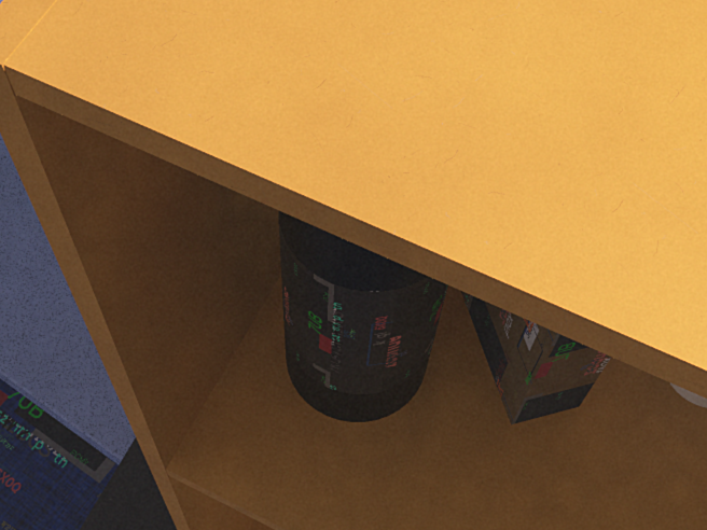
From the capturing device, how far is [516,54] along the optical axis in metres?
0.251

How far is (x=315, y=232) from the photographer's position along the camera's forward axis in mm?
381

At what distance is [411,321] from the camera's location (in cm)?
44.2

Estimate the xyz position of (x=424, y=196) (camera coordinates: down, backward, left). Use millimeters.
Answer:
(-15, -231, -16)

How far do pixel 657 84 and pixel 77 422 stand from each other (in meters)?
0.719

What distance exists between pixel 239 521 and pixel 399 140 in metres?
0.586

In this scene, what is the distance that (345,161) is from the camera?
0.770ft

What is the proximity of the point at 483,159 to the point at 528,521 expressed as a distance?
324 millimetres

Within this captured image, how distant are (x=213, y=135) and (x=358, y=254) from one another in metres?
0.151

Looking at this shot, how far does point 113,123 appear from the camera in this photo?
0.798ft

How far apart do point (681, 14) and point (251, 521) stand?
2.103 ft

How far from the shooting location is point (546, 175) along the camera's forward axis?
0.771 ft

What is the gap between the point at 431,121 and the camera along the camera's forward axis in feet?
0.790

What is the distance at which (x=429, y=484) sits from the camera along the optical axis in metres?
0.524

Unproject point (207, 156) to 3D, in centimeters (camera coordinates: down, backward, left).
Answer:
(-2.5, -23.6, 3.3)

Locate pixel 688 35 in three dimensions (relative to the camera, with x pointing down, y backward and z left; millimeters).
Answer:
(-57, -256, -82)

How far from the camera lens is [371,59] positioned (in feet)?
0.817
